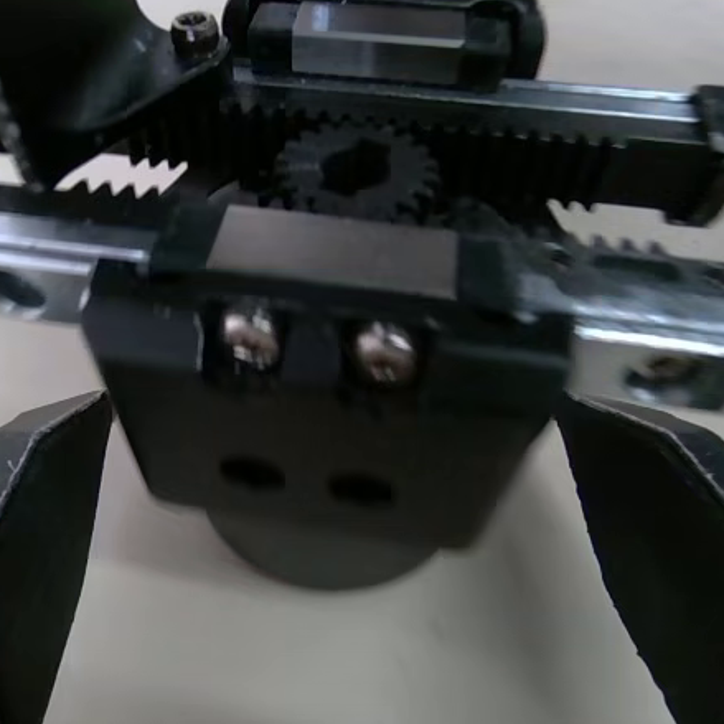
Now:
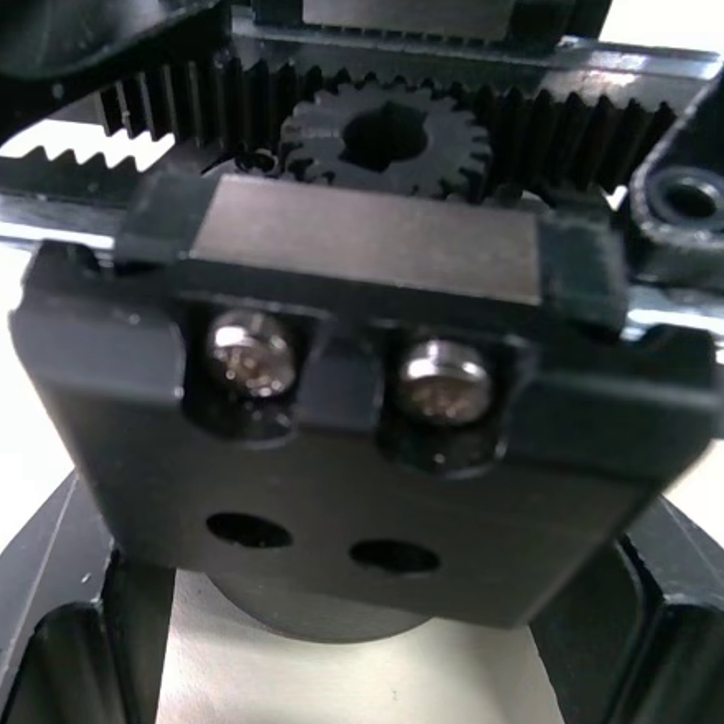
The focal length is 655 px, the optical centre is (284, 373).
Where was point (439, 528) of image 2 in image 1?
on the gripper
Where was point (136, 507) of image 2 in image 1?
on the gripper
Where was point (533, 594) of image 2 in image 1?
on the gripper
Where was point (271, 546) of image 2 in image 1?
on the gripper
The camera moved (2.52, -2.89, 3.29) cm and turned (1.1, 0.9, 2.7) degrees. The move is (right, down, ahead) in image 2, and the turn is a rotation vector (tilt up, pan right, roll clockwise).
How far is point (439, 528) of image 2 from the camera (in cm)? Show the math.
In image 1: it moves with the camera, so can't triangulate
Depth by eye ≈ 5.2 cm
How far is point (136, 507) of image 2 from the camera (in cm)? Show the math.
In image 1: it moves with the camera, so can't triangulate
Depth by eye ≈ 5.6 cm
